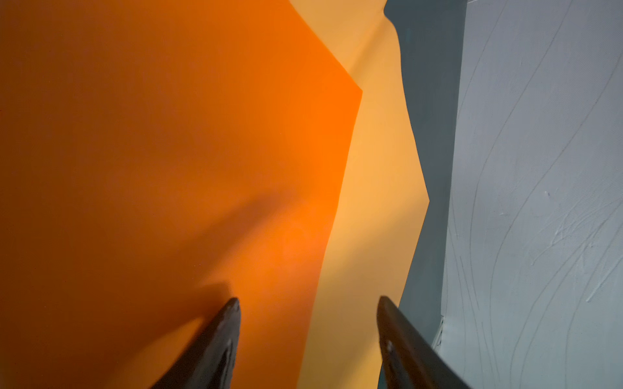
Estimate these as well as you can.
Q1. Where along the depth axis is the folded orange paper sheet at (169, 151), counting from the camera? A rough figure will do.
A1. Close to 8 centimetres.

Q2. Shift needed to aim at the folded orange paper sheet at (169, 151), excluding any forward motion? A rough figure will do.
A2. The move is 5 centimetres to the left and 6 centimetres up.

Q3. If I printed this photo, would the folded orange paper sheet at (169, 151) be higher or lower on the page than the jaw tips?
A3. The folded orange paper sheet at (169, 151) is higher in the photo.

